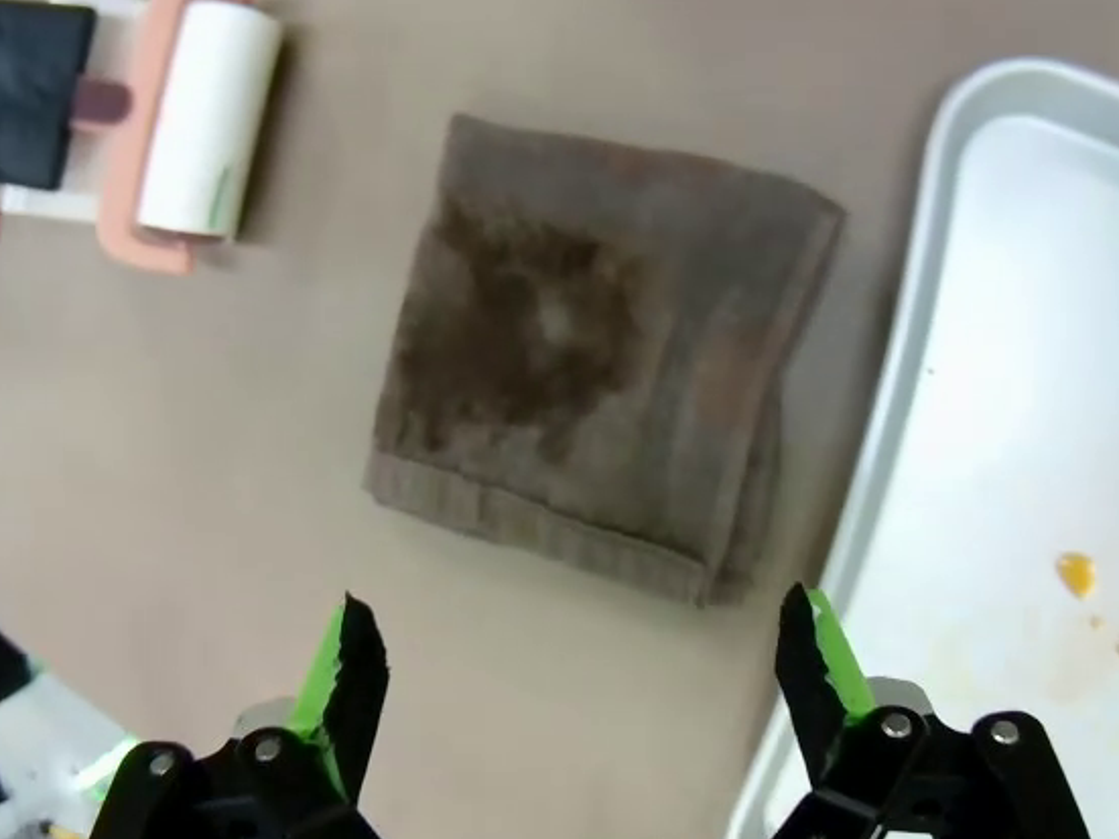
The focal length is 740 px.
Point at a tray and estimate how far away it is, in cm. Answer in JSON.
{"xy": [1044, 356], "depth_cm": 23.1}
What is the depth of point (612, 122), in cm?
27.5
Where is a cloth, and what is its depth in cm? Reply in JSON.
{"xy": [606, 305], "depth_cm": 26.9}
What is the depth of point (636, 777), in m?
0.295
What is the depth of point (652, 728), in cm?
29.1
